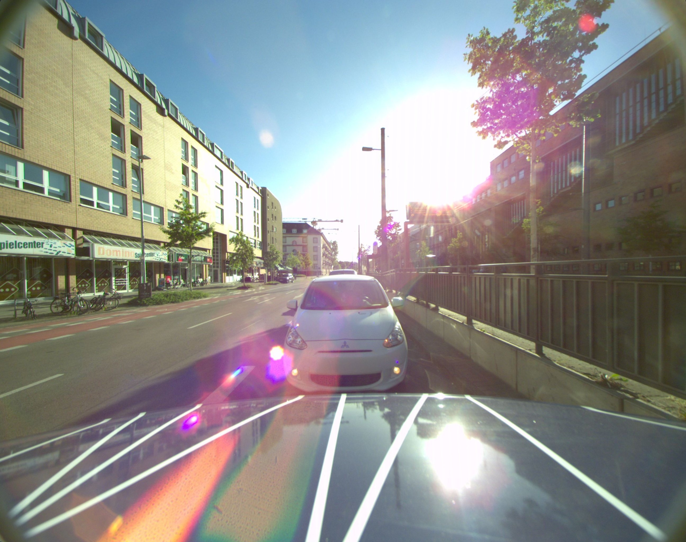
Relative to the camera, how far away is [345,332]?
3163mm

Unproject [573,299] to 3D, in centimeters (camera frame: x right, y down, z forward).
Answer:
(197, 23, 207)

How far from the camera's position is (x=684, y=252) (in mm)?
19193

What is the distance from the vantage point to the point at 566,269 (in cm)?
2972

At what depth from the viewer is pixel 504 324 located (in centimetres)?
299

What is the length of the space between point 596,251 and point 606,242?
63.3 inches

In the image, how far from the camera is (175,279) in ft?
84.9

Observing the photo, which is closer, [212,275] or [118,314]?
[118,314]

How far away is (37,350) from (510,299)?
33.2ft

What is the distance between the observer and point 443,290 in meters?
4.88

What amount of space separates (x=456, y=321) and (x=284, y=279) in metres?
37.4

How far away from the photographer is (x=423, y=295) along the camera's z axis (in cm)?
614

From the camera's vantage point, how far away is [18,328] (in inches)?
348

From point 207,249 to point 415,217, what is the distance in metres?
29.9

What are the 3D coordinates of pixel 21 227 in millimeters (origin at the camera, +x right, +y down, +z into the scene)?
(-18343, -2639, 13682)

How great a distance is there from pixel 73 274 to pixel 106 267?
2.58 m

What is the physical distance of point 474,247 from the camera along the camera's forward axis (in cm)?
4760

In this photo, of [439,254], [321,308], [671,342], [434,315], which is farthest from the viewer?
[439,254]

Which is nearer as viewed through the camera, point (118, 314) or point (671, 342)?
point (671, 342)

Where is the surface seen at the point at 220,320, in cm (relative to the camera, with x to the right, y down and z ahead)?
(-463, 176, 899)

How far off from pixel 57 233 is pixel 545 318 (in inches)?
925

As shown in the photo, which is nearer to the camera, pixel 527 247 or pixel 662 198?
pixel 662 198

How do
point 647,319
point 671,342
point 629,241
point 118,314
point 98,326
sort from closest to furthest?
point 671,342 < point 647,319 < point 98,326 < point 118,314 < point 629,241
